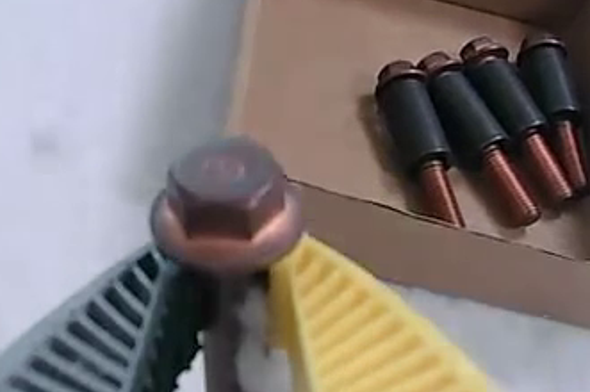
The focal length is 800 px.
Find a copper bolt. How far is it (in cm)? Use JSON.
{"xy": [501, 177], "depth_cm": 29.6}
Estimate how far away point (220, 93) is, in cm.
30.4
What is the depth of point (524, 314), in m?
0.27
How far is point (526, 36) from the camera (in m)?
0.35
